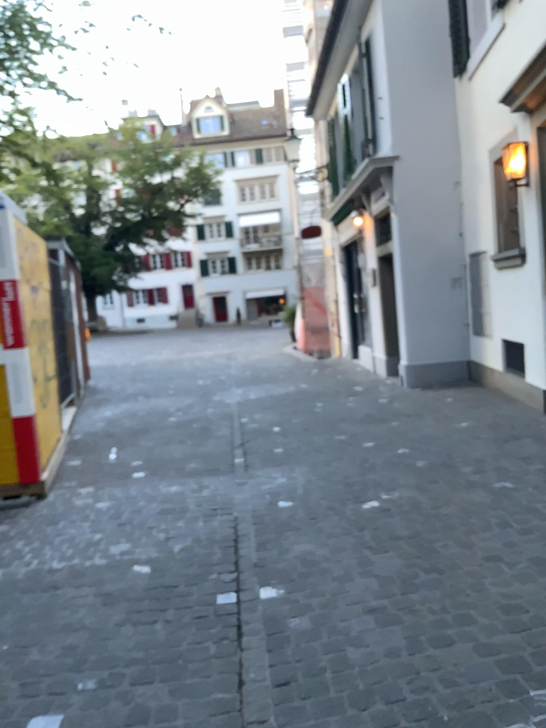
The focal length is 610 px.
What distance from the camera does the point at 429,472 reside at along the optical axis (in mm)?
4133

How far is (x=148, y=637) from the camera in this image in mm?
2494

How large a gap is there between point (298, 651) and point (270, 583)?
58 centimetres

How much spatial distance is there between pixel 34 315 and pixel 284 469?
2305 mm

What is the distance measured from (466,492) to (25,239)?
366 centimetres

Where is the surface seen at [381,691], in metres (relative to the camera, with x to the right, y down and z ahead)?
(0.35, 1.09, 1.99)

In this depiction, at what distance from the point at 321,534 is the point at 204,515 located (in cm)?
90

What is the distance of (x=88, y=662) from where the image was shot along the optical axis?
7.68 feet

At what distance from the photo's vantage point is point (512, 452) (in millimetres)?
4332

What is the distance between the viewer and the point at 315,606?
8.53 ft

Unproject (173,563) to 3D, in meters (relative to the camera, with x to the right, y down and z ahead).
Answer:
(-0.51, 1.08, 3.20)

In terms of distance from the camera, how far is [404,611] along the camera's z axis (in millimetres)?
2447

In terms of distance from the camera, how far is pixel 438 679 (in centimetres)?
201

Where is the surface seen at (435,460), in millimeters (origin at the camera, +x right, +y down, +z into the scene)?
(1157, 741, 4348)

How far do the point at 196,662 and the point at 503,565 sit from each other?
138 centimetres

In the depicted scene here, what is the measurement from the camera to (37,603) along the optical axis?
287cm

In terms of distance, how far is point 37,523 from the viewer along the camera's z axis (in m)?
3.97
